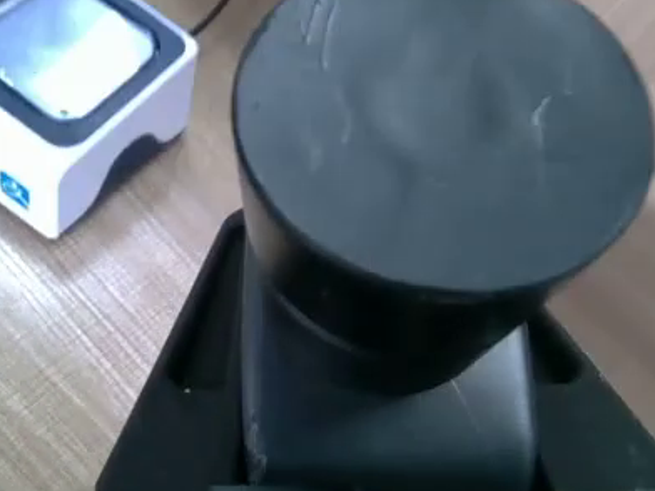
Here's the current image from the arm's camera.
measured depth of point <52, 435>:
227mm
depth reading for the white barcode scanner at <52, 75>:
247mm
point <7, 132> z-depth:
231mm
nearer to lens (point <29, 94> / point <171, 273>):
point <29, 94>
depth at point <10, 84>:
236mm
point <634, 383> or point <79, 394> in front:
point <79, 394>
